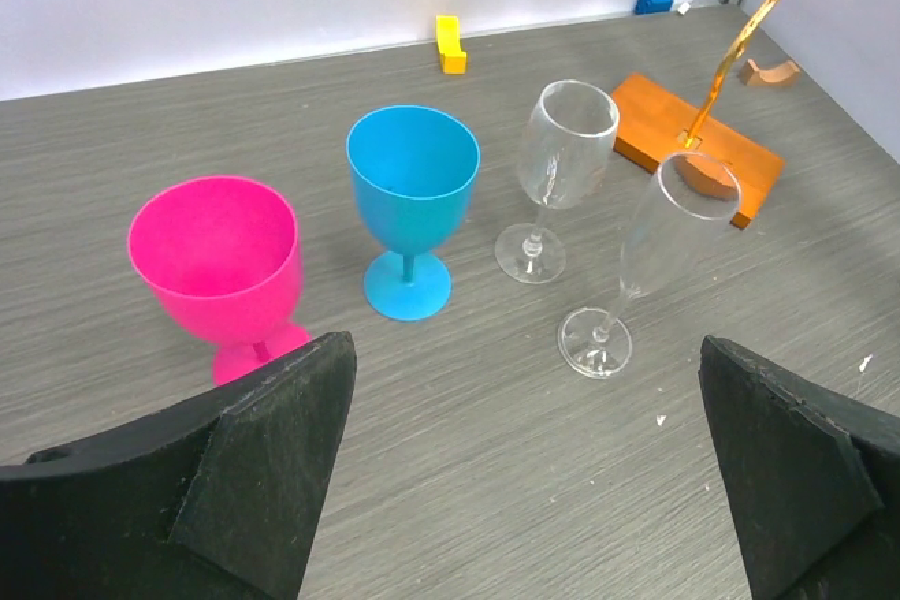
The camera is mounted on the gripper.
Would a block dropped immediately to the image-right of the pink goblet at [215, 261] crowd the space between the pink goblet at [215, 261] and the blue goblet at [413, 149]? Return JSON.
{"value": "yes"}
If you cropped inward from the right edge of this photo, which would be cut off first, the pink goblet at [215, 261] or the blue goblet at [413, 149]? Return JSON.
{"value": "the blue goblet"}
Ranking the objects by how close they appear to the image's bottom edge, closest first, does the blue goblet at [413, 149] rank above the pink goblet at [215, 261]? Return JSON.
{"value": "no"}
